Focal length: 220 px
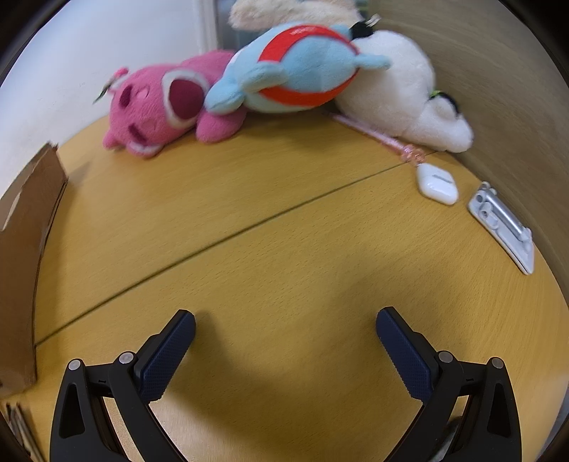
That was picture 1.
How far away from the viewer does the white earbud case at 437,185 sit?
Roughly 158 millimeters.
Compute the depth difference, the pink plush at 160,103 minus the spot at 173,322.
Roughly 79 millimeters.
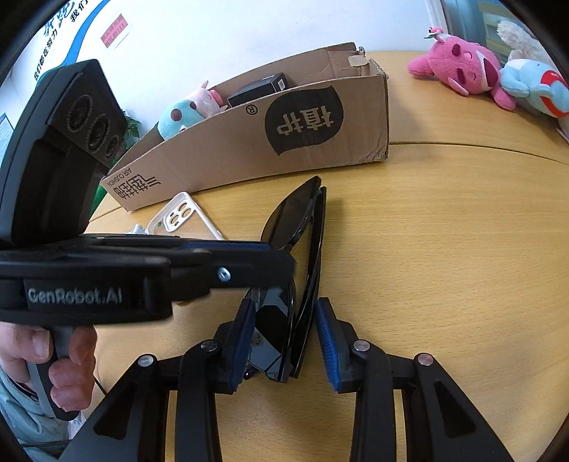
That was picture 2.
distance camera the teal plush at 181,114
Roughly 329 millimeters.
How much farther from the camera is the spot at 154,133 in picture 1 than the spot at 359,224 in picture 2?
40 millimeters.
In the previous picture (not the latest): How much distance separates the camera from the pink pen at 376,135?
Roughly 223 millimeters.
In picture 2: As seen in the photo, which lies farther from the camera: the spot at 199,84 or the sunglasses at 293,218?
The spot at 199,84.
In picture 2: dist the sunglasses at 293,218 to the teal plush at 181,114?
Roughly 367 millimeters.
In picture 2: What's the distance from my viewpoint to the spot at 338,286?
Roughly 133 millimeters.
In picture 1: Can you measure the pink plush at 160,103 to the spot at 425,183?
Roughly 277 millimeters.
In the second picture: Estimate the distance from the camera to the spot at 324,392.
Roughly 100 millimeters.
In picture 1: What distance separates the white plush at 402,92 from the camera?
Roughly 161 millimeters.
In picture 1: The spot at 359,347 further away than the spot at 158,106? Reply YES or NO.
NO.
